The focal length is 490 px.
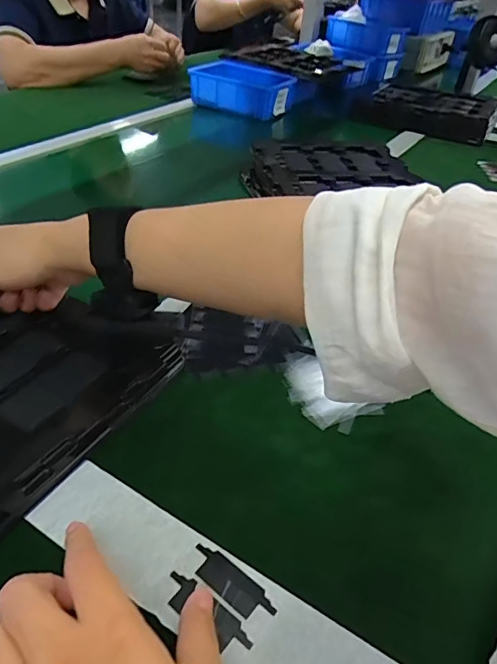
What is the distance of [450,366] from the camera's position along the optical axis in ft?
0.74

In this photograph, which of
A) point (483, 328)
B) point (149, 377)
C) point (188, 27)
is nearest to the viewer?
point (483, 328)

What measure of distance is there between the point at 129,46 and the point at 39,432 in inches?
39.94

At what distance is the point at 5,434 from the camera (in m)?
0.32

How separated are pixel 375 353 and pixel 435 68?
1694 millimetres

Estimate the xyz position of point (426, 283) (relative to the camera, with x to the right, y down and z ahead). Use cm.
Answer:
(8.2, -2.2, 22.5)

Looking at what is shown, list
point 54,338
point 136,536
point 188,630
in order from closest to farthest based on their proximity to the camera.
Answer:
1. point 188,630
2. point 136,536
3. point 54,338

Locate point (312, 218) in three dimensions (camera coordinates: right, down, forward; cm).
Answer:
(3.4, -6.1, 26.1)

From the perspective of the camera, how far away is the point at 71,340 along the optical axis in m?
0.40

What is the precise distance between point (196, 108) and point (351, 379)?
902 mm

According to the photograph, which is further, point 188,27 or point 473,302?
point 188,27

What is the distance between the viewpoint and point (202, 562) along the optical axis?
0.913 feet

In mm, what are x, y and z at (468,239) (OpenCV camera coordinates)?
(94, -39, 209)

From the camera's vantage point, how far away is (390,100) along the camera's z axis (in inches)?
40.96

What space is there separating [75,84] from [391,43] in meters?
0.86

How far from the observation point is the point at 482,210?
0.22 metres

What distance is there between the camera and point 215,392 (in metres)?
0.38

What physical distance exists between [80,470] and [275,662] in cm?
16.2

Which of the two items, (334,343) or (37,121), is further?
(37,121)

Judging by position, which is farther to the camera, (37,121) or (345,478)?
(37,121)

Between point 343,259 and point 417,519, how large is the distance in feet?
0.57

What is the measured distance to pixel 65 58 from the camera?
1.04m

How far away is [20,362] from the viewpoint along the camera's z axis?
0.38 metres
